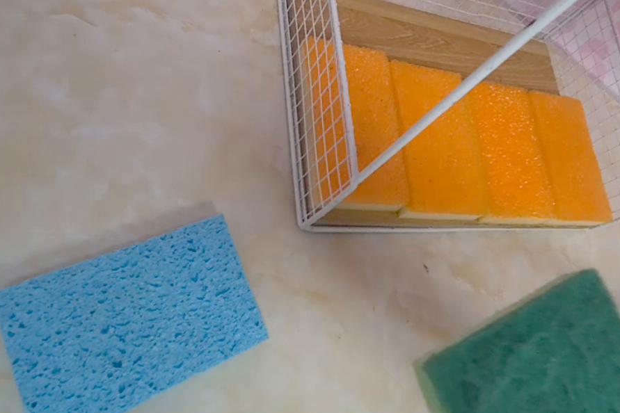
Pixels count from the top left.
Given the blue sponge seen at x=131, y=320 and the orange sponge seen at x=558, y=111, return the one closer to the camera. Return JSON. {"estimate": "blue sponge"}
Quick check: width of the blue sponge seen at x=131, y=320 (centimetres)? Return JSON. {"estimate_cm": 7.3}
